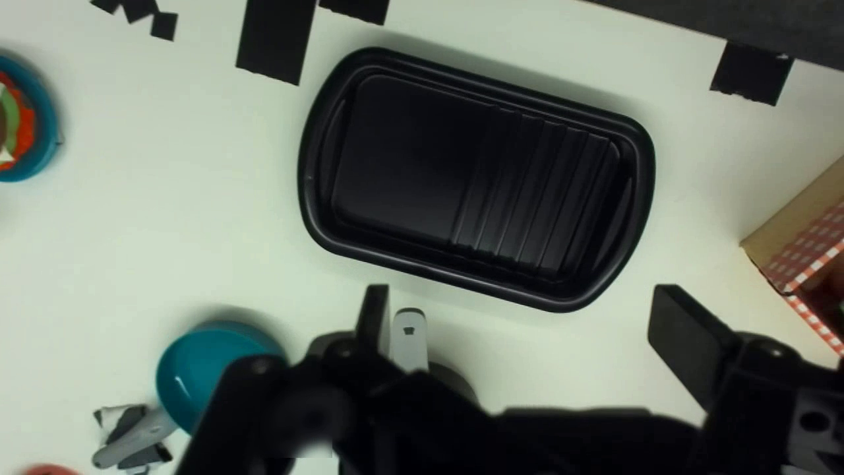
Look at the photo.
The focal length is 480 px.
Width across the large black ridged tray, please.
1: 5.9 in
2: 9.5 in
1
Checking: how far is the large black ridged tray at (475, 177) from the pan at (204, 372)?
1: 7.1 in
2: 32.1 in
3: 11.7 in
4: 19.4 in
3
The large black ridged tray length?
1: 4.9 in
2: 10.1 in
2
